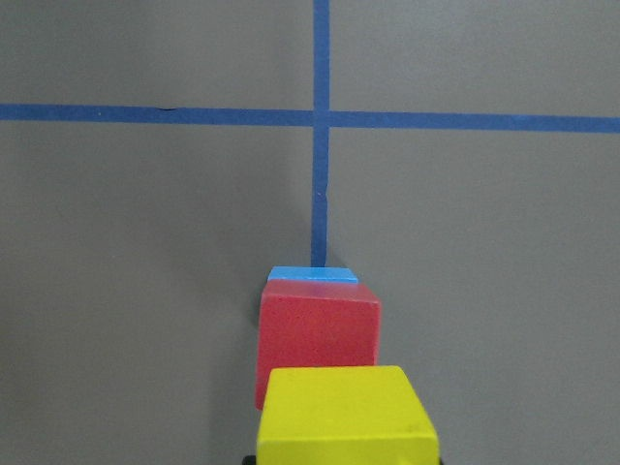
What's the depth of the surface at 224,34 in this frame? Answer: Roughly 275 mm.
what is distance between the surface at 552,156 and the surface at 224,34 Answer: Roughly 218 mm.
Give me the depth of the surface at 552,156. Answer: Roughly 283 mm.
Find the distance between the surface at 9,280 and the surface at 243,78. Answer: Roughly 193 mm.
